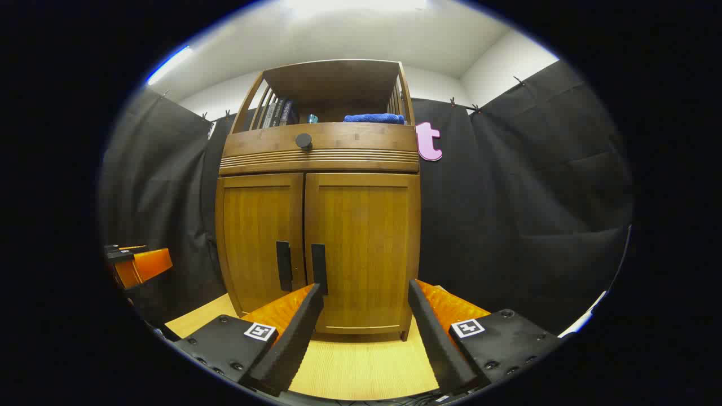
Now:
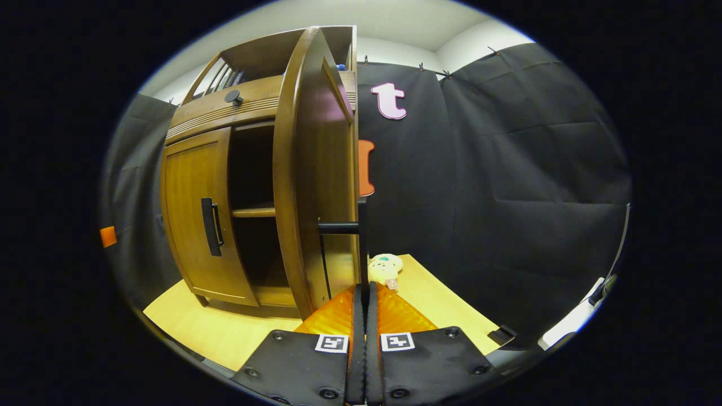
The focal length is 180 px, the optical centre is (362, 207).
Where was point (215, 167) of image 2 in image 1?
[288, 207]
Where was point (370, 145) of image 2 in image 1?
hidden
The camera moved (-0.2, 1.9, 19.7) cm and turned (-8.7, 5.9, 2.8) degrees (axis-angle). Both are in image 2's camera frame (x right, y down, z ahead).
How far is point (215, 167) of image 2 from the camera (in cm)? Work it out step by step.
In image 1: (288, 207)
Lens distortion: too large to triangulate
Estimated depth ≈ 20.3 cm
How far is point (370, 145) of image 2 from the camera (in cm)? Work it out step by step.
In image 1: hidden, so can't triangulate
Estimated depth ≈ 74.7 cm
